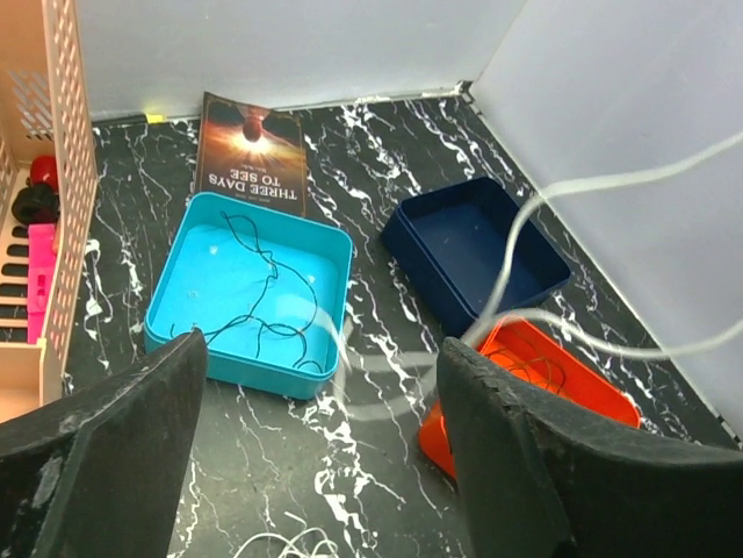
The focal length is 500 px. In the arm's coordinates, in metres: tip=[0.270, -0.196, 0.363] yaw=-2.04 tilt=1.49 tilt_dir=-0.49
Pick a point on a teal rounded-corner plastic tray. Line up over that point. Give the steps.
Teal rounded-corner plastic tray: pixel (216, 272)
Where the gripper would land: (202, 530)
Offset right in the picture ≈ -0.021 m, ignoring height (the point only appears right of the landing spot because of the viewpoint)
Offset up in the picture ≈ 0.260 m
Picture right, in the arm's axes = (cos(yaw), sin(yaw)) = (cos(-2.04), sin(-2.04)) = (-0.452, -0.892)
Picture up, in the arm's axes = (-sin(yaw), cos(yaw)) = (0.892, -0.452)
Move = offset right × picture right + offset up × picture up = -0.021 × (-0.452, -0.892) + 0.260 × (0.892, -0.452) = (0.241, -0.099) m
Target = tip + move = (0.270, -0.196) + (0.241, -0.099) = (0.511, -0.295) m
Length of the move = √(0.241² + (-0.099)²) = 0.261 m
Lined up before moving (within 0.02 m)? 0.261 ≥ 0.02, so no
